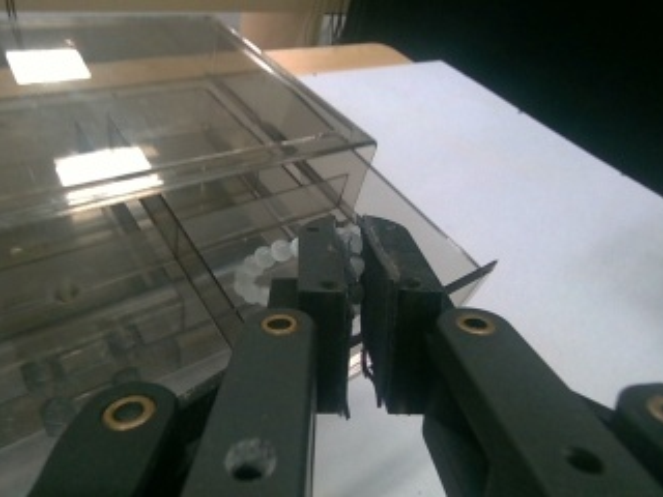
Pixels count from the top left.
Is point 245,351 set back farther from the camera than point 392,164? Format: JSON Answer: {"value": false}
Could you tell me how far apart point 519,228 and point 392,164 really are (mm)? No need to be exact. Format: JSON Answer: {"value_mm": 109}
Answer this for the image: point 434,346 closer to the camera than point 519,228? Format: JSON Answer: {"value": true}
